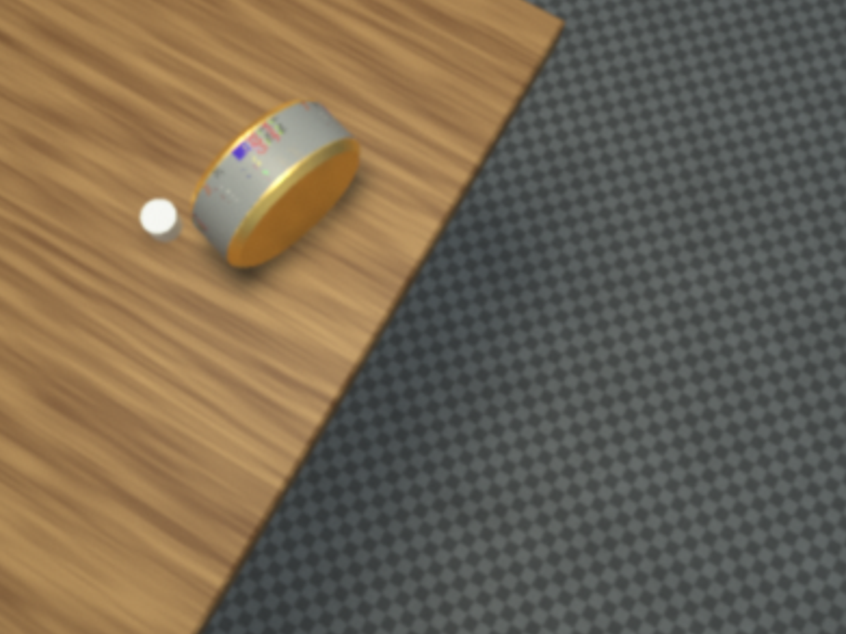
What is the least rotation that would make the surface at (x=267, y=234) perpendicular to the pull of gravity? 90°.
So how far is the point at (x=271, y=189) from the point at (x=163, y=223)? 0.091 meters.
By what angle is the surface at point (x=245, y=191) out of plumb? 65°.
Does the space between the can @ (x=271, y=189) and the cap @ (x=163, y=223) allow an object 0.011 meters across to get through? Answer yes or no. Yes.
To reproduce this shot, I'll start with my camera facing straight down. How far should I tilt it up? 11°.
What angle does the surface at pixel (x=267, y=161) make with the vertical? 88°.
